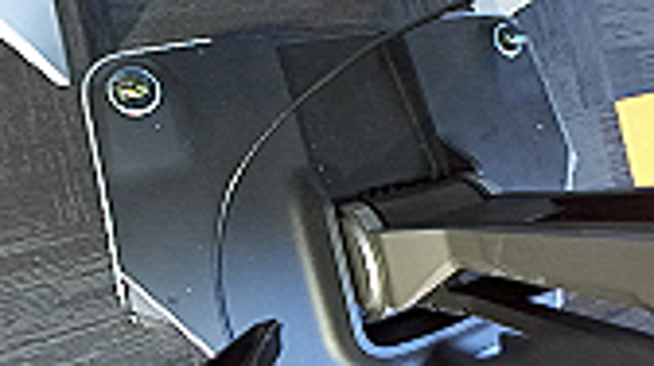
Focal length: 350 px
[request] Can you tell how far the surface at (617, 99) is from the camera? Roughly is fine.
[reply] The depth is 102 cm.
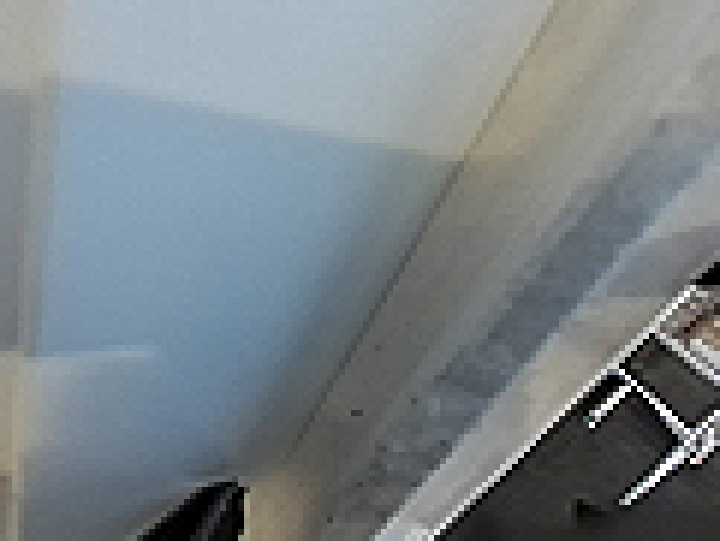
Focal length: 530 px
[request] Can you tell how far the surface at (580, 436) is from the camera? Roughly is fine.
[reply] The depth is 182 cm.
